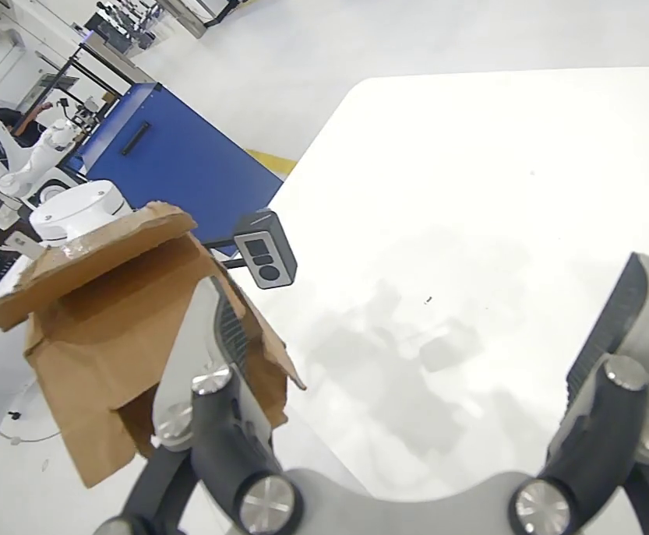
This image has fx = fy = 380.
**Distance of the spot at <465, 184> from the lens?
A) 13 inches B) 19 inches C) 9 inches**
B) 19 inches

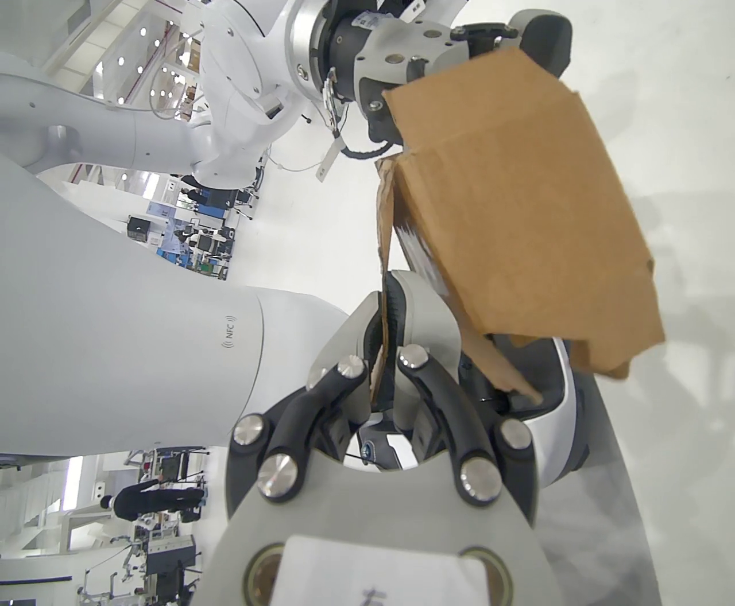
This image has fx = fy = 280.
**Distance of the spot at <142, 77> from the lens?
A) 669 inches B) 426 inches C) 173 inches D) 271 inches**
C) 173 inches

